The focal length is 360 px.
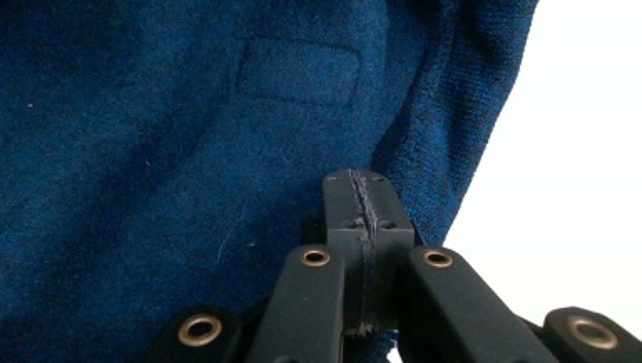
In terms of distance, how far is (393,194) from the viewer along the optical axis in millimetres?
93

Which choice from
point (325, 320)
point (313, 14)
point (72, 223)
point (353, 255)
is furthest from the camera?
point (313, 14)

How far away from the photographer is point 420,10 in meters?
0.147

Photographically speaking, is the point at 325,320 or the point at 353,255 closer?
the point at 325,320

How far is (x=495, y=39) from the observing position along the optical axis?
12.6cm

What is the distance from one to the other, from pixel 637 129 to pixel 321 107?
13.9 centimetres

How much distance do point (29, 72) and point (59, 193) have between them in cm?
5.1

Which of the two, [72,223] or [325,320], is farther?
[72,223]

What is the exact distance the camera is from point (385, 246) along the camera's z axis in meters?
0.080

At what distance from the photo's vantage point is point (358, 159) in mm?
136

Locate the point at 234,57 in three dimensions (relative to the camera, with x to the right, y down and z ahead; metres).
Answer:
(-0.034, -0.049, 0.143)

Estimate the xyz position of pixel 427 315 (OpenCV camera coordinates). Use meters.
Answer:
(0.019, 0.024, 0.064)

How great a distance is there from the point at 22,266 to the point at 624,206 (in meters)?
0.220

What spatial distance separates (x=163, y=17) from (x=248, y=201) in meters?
0.076

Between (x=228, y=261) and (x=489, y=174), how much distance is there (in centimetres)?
9.9

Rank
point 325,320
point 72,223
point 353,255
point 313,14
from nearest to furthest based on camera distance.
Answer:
point 325,320 → point 353,255 → point 72,223 → point 313,14

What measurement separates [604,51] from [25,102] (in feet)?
0.779

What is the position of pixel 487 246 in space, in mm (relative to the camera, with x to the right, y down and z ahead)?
(60, 24, 131)

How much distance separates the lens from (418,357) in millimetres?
71

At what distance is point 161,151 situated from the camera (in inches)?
5.18

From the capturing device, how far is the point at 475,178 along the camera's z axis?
13.0 cm

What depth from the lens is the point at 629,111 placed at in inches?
6.18
